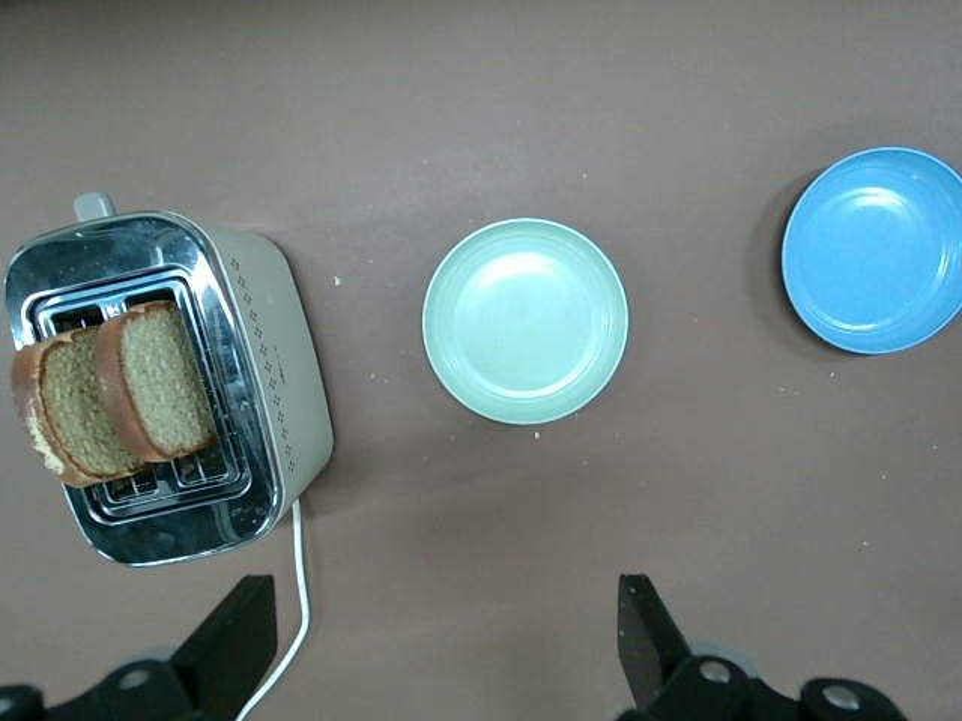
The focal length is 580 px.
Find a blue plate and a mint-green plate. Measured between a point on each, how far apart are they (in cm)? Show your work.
Blue plate: at (874, 233), depth ≈ 57.3 cm
Mint-green plate: at (526, 307), depth ≈ 57.8 cm
Offset across the image ≈ 35.2 cm
Depth offset = 57.8 − 57.3 = 0.5 cm
Total distance = √(offset across the image² + depth offset²) = √(35.2² + 0.5²) = 35.2 cm
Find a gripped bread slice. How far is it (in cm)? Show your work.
Position in the image: (148, 376)
Edges: (128, 311), (173, 458)
Span in the image = √((173 − 128)² + (458 − 311)²) = 154 px
Actual span ≈ 10.0 cm
Distance from the camera = focal length × actual span ÷ span in the image = 580 × 10.0 ÷ 154 = 37.7 cm
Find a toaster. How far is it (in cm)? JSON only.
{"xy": [208, 502], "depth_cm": 41.7}
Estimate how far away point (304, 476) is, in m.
0.486
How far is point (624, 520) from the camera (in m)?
0.615
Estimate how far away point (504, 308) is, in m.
0.578
